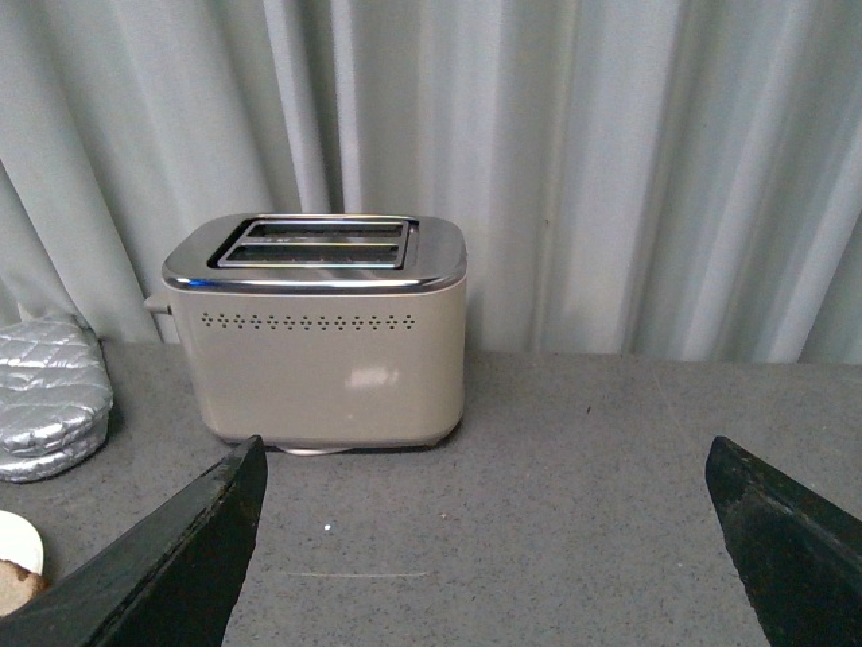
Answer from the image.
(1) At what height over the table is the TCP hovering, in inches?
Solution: 11.1 inches
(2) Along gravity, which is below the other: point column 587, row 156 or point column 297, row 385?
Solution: point column 297, row 385
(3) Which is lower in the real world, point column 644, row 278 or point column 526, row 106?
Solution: point column 644, row 278
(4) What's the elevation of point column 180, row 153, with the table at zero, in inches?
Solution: 9.4 inches
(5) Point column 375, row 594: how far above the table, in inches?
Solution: 0.0 inches
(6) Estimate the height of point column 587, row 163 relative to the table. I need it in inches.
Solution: 8.7 inches
